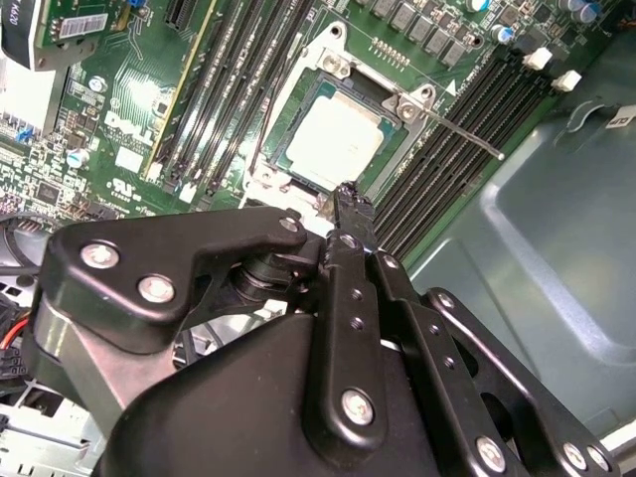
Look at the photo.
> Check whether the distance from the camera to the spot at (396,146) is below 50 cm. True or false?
True.
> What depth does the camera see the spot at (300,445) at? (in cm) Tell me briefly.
The depth is 6 cm.
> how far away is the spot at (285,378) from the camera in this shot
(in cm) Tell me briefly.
Roughly 7 cm.
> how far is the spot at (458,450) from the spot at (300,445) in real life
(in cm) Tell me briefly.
I get 3 cm.
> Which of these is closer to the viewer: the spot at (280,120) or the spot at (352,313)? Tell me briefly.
The spot at (352,313) is closer to the camera.
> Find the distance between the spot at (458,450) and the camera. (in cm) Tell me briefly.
7 cm or so.
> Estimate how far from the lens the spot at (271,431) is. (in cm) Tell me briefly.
6 cm.
